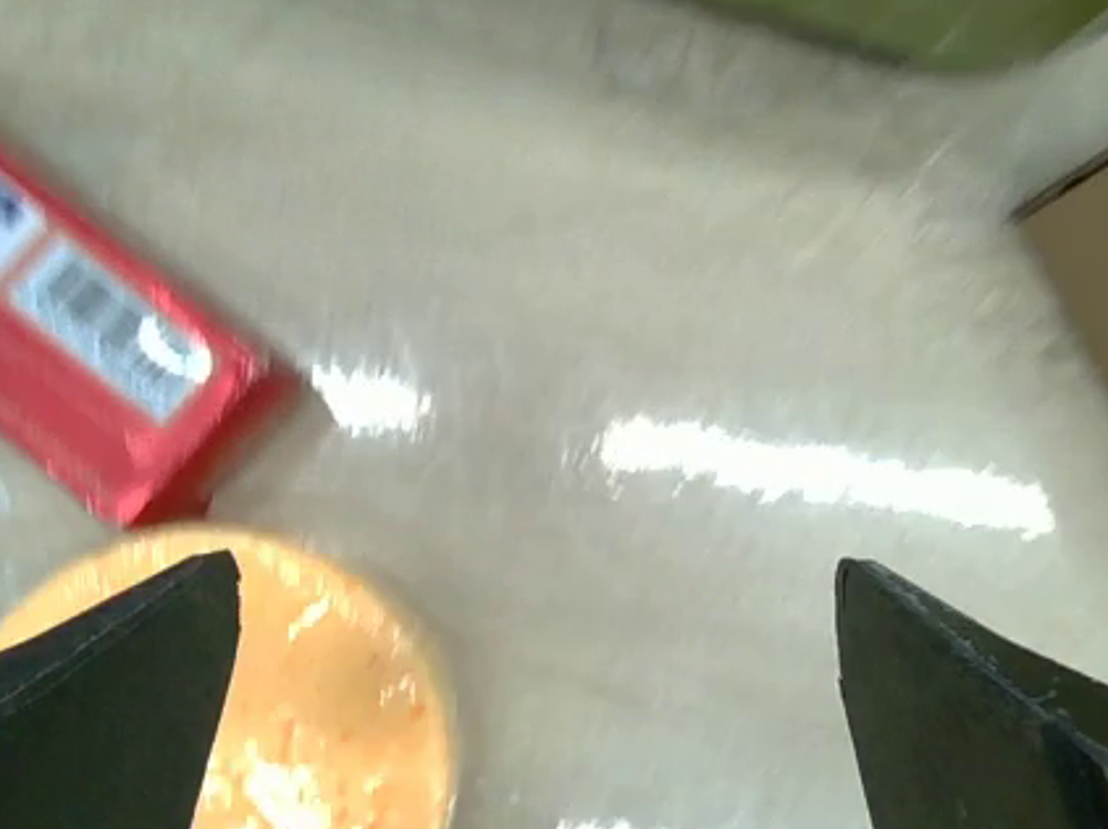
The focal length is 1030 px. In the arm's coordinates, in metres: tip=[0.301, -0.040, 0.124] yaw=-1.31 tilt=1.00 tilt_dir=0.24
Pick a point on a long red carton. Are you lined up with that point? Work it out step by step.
Long red carton: pixel (108, 373)
Going straight down, the gripper lands at: (530, 581)
Offset right in the picture ≈ -0.091 m
Offset up in the picture ≈ 0.043 m
Picture right, in the arm's axes = (cos(yaw), sin(yaw)) = (cos(-1.31), sin(-1.31)) = (0.258, -0.966)
Picture up, in the arm's axes = (-sin(yaw), cos(yaw)) = (0.966, 0.258)
Move = offset right × picture right + offset up × picture up = -0.091 × (0.258, -0.966) + 0.043 × (0.966, 0.258) = (0.018, 0.099) m
New position = tip + move = (0.301, -0.040) + (0.018, 0.099) = (0.319, 0.059) m
Distance to move = √(0.018² + 0.099²) = 0.101 m
Lined up (within 0.02 m)? 0.101 ≥ 0.02, so no
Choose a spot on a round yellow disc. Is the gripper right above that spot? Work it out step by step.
Round yellow disc: pixel (329, 775)
Going straight down, the gripper lands at: (530, 581)
Offset right in the picture ≈ -0.041 m
Offset up in the picture ≈ -0.040 m
Picture right, in the arm's axes = (cos(yaw), sin(yaw)) = (cos(-1.31), sin(-1.31)) = (0.258, -0.966)
Picture up, in the arm's axes = (-sin(yaw), cos(yaw)) = (0.966, 0.258)
Move = offset right × picture right + offset up × picture up = -0.041 × (0.258, -0.966) + (-0.040) × (0.966, 0.258) = (-0.049, 0.029) m
New position = tip + move = (0.301, -0.040) + (-0.049, 0.029) = (0.252, -0.011) m
Distance to move = √((-0.049)² + 0.029²) = 0.057 m
Lined up (within 0.02 m)? 0.057 ≥ 0.02, so no
